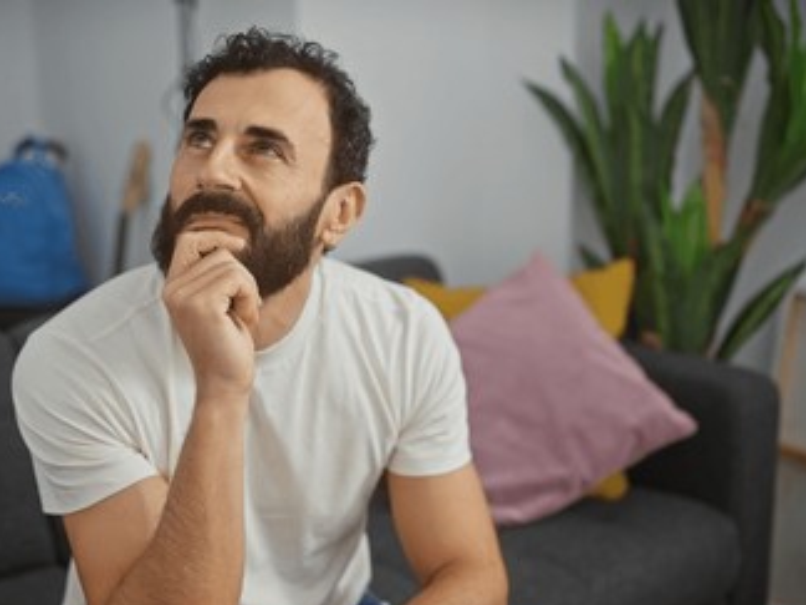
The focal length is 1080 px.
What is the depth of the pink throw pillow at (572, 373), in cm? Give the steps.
Edge pixels: (489, 289), (600, 484)
True span ≈ 26.6 cm
Span in the image = √((600 − 489)² + (484 − 289)²) = 224 px
Distance from the camera = focal length × true span ÷ span in the image = 1080 × 26.6 ÷ 224 = 128.2 cm
